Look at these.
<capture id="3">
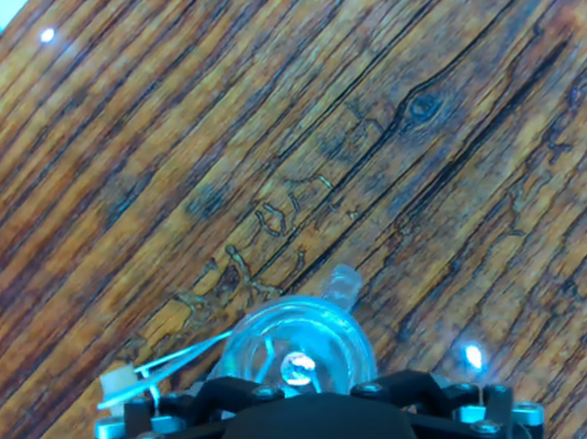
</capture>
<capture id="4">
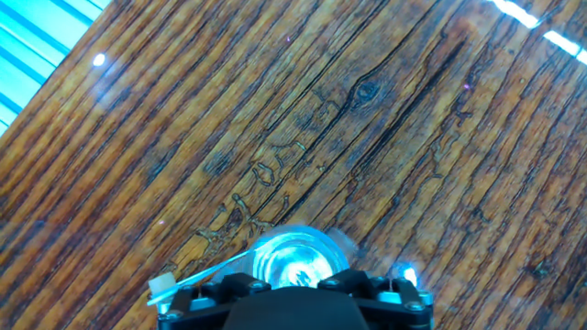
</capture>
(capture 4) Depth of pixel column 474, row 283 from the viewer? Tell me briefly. 16.4 inches, roughly.
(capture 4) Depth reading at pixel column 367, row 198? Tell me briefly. Maybe 16.8 inches.
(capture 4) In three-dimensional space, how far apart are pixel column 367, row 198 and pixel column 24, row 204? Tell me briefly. Estimated: 14.0 inches.
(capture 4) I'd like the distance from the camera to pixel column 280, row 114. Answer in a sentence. It's roughly 17.3 inches from the lens.
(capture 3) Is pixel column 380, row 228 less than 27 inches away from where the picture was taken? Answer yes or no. Yes.
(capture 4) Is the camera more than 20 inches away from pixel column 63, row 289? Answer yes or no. No.
